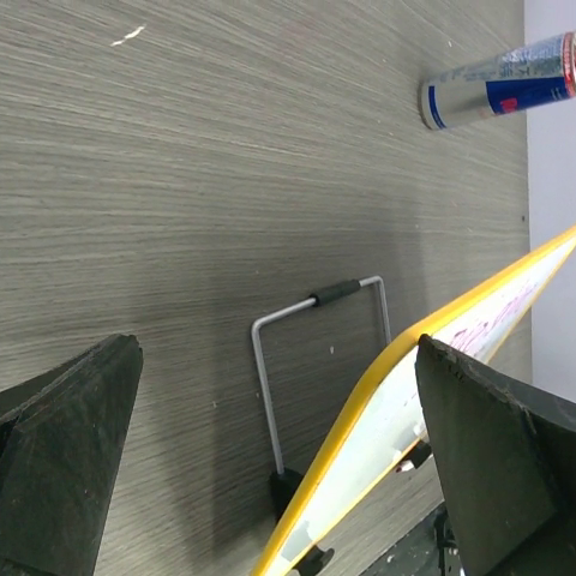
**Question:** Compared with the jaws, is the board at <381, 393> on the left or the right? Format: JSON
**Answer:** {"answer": "right"}

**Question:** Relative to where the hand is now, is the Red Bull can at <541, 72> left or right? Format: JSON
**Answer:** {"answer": "right"}

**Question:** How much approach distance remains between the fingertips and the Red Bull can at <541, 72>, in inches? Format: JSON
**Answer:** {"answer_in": 12.2}

